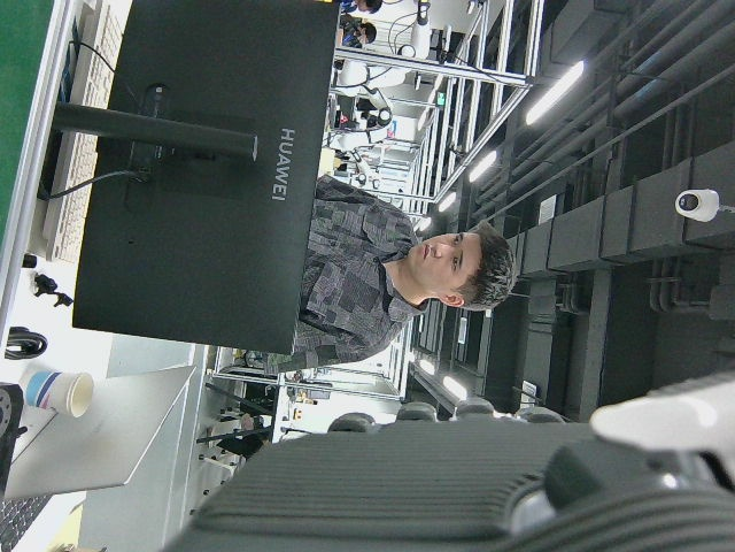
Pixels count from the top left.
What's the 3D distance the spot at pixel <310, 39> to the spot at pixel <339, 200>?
Around 20.4 in
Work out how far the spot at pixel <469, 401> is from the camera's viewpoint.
Around 6.4 in
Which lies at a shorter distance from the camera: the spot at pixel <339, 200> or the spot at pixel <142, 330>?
The spot at pixel <142, 330>
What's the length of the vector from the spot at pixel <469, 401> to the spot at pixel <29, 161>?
Around 15.0 in
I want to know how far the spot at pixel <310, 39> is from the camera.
Around 31.1 in
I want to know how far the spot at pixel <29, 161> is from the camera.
Around 15.3 in
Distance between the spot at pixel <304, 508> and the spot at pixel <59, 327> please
Around 35.3 in
